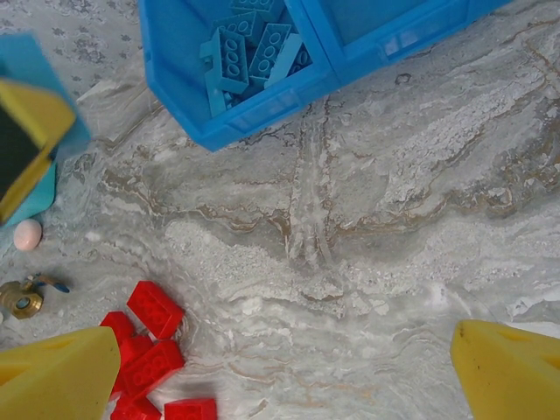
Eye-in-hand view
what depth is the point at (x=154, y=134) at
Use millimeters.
458 millimeters
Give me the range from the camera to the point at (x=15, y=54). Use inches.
7 inches
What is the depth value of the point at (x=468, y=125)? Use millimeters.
282 millimeters
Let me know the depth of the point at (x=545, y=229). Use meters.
0.24 meters
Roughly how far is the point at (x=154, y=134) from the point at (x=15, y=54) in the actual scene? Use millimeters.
274 millimeters
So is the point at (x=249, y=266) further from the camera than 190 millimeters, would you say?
yes
